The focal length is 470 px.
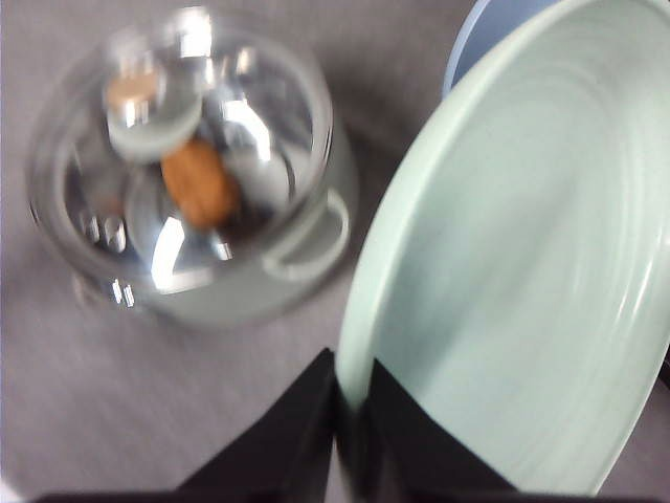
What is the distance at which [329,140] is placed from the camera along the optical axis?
33.6 centimetres

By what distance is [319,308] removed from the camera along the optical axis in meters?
0.433

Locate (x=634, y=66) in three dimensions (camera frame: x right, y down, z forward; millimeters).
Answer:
(95, -60, 155)

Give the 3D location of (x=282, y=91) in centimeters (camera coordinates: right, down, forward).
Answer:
(-5.1, -13.0, 38.9)

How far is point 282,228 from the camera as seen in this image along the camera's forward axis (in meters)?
0.317

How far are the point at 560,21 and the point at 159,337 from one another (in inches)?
16.82

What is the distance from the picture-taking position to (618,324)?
0.690 ft

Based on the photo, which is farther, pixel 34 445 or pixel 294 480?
pixel 34 445

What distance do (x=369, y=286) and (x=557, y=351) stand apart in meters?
0.136

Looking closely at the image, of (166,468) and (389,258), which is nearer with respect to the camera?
(389,258)

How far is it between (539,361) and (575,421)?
3.8 cm

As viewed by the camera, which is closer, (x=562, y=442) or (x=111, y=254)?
(x=562, y=442)

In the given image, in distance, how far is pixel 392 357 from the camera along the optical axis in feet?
0.430

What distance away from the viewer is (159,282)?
12.46 inches

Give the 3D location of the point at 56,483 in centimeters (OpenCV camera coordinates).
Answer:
(-25.4, 20.6, 41.7)

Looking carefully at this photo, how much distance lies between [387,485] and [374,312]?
3.0cm

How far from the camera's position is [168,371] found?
43.7cm

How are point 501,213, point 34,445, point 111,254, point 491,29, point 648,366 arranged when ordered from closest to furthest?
point 501,213 → point 648,366 → point 491,29 → point 111,254 → point 34,445

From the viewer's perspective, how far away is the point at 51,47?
62.0cm

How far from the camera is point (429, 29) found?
20.57 inches

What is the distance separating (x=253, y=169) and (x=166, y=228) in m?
0.101

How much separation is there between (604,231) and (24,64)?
0.712 m

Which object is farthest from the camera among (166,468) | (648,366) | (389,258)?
(166,468)
